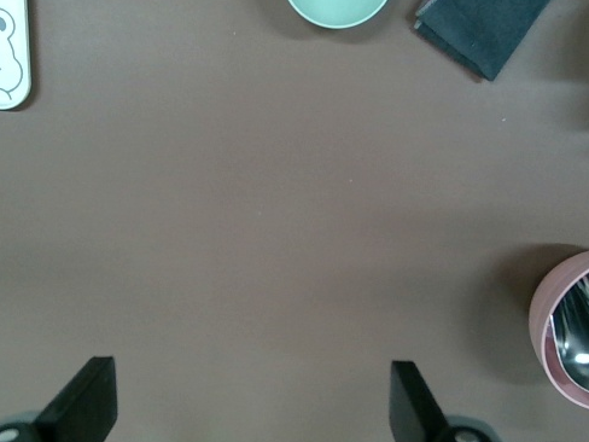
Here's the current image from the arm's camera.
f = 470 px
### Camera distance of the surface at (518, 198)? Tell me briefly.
578 mm or so.

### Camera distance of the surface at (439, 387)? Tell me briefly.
644 mm or so.

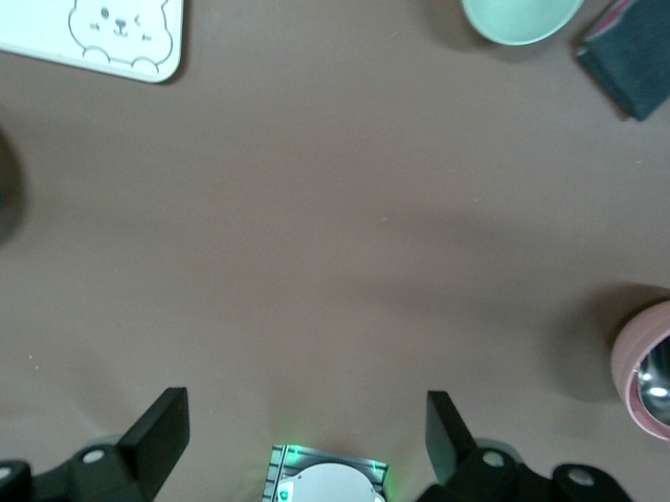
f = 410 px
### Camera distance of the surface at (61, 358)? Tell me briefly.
614 mm or so.

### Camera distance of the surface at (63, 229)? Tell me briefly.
539 mm or so.

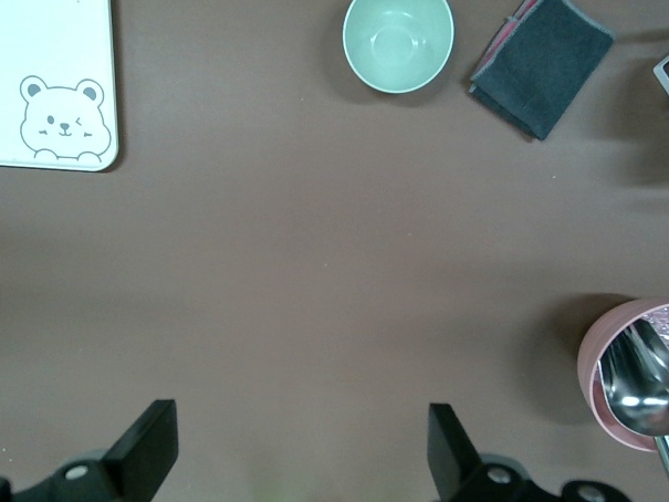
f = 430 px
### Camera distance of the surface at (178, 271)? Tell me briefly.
580 mm or so.

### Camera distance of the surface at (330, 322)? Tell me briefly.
591 mm or so.

